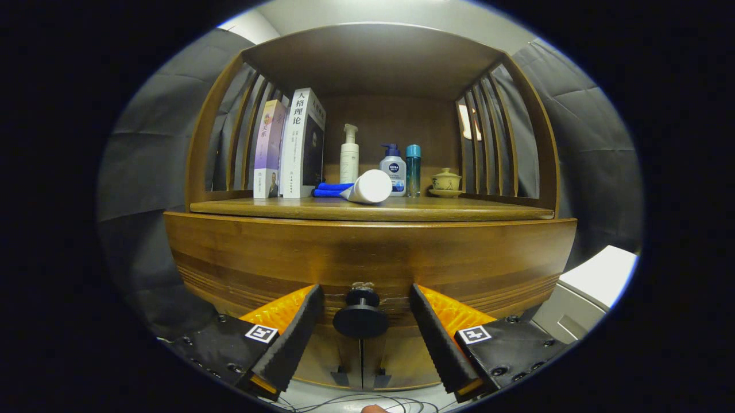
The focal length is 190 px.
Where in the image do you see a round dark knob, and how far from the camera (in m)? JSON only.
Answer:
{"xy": [360, 314], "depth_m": 0.108}

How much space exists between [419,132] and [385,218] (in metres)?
0.460

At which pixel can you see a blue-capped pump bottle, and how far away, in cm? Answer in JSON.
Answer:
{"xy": [394, 170], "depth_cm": 40.1}

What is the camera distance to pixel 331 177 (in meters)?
0.501

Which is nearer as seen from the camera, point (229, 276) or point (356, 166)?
point (229, 276)

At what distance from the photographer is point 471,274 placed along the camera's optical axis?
13.9 cm

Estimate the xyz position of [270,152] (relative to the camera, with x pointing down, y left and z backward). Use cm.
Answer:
(-13.2, 19.3, -29.9)

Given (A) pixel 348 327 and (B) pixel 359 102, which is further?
(B) pixel 359 102

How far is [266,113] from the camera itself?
278mm

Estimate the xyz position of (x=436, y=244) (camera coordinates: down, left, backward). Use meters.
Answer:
(0.026, -0.048, -0.134)

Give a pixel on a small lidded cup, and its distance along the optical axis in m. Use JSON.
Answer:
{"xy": [446, 182], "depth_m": 0.416}

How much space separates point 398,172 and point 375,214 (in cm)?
28.7

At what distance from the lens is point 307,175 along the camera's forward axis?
1.132ft

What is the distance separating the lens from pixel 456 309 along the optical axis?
0.321 ft

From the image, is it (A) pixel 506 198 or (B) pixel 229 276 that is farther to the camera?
(A) pixel 506 198

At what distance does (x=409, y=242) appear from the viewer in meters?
0.134

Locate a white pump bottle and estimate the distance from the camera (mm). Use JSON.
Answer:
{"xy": [349, 155], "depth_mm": 401}

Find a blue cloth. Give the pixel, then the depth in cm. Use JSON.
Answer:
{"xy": [331, 187], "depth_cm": 35.0}

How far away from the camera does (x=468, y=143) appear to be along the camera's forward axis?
1.465ft

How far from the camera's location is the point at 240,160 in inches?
11.78

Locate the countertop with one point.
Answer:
(373, 209)

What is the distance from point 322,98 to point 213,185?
23.84 inches

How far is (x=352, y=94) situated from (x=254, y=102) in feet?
1.008
